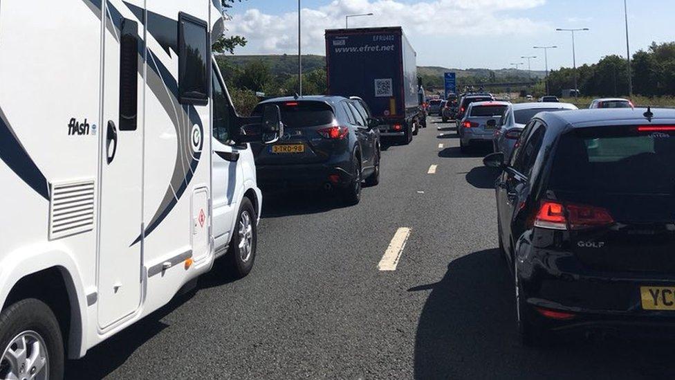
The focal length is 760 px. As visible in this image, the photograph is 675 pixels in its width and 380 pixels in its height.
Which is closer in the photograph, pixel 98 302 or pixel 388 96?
pixel 98 302

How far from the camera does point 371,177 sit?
49.1 feet

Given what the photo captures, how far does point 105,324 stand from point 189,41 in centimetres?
228

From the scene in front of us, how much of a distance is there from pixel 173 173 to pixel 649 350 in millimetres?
3427

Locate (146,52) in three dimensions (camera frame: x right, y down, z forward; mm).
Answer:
(-1182, -847, 4723)

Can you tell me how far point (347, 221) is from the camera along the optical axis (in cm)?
1083

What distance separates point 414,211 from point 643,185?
7029 mm

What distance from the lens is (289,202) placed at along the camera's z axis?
1299cm

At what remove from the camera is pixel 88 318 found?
401cm

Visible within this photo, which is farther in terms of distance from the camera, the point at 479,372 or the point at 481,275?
the point at 481,275

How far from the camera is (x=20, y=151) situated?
3.38 metres

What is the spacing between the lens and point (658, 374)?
4664mm

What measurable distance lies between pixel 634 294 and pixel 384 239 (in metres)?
5.02

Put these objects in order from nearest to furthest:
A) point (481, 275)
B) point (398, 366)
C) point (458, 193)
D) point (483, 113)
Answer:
1. point (398, 366)
2. point (481, 275)
3. point (458, 193)
4. point (483, 113)

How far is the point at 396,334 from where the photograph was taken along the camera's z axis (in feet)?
18.3

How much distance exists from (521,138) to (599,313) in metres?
2.58

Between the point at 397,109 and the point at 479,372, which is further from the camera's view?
the point at 397,109

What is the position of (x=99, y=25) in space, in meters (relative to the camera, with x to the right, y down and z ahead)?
(-1.28, -0.88, 4.11)

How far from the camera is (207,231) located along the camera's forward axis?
601 cm

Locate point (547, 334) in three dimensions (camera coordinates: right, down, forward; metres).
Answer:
(1.37, 0.95, 5.00)

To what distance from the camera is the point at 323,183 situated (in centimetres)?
1173

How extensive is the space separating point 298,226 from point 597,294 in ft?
20.4

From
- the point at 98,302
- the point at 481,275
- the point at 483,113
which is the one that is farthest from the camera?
the point at 483,113
